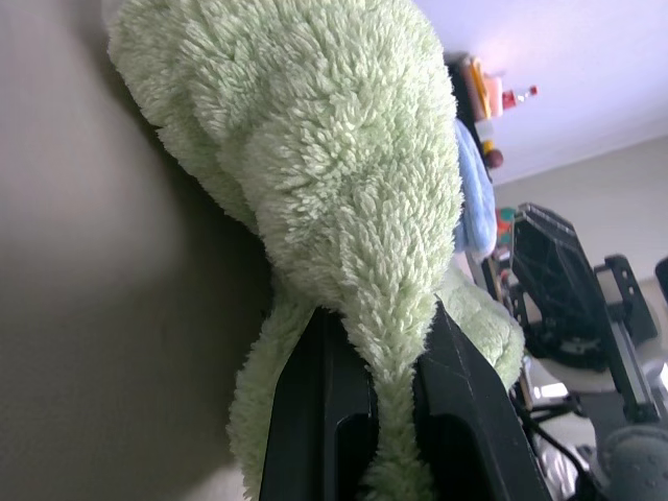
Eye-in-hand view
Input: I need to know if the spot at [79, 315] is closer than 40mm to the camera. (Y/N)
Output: N
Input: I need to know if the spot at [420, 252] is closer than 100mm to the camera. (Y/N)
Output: Y
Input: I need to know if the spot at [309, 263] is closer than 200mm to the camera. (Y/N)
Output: Y
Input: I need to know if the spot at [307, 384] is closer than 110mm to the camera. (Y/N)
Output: Y
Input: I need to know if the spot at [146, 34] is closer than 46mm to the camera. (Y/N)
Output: N
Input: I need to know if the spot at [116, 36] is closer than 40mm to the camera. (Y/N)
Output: N
